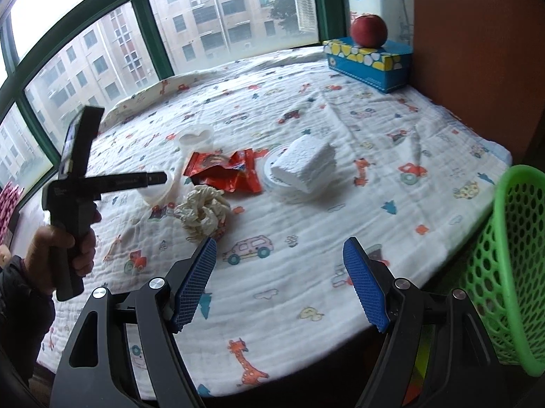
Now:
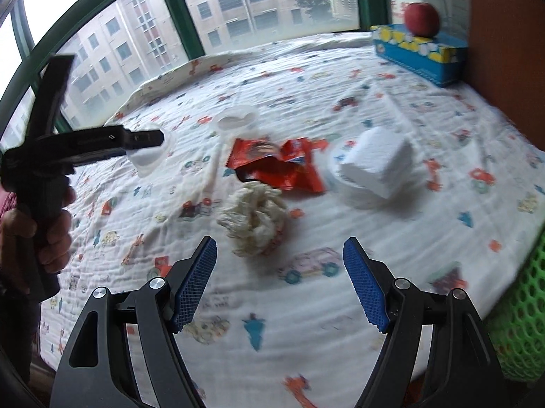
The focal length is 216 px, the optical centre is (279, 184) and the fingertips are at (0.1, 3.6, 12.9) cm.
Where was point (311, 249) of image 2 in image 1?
[248, 237]
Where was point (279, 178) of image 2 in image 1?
[225, 182]
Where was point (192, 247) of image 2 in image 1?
[160, 241]
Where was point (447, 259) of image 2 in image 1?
[368, 242]
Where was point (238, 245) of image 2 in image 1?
[189, 233]
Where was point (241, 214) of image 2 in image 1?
[190, 208]
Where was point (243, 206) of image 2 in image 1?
[192, 202]
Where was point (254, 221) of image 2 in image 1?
[202, 215]
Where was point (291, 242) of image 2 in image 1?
[233, 232]
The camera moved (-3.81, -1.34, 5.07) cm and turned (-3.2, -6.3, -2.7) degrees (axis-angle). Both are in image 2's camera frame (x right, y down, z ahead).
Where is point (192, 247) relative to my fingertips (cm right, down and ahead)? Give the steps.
Match in image 1: (160, 241)
Lens distortion: too large to triangulate
Estimated depth: about 20.5 cm
Right of the camera: about -9.0 cm
Down from the camera: about 6.6 cm
From the fingertips = (right, down, depth) - fingertips = (-9.0, 6.6, 20.5) - (0.1, 3.6, 12.9) = (-9.1, 3.0, 7.6) cm
Would the fingertips close on that exact spot? no
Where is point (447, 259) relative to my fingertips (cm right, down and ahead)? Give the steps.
Match in image 1: (368, 242)
Lens distortion: too large to triangulate
Estimated depth: about 13.2 cm
Right of the camera: about 14.1 cm
Down from the camera: about 6.4 cm
From the fingertips = (right, down, depth) - fingertips = (14.1, 6.4, 13.2) - (0.1, 3.6, 12.9) = (14.0, 2.8, 0.3) cm
Would the fingertips close on that exact spot? no
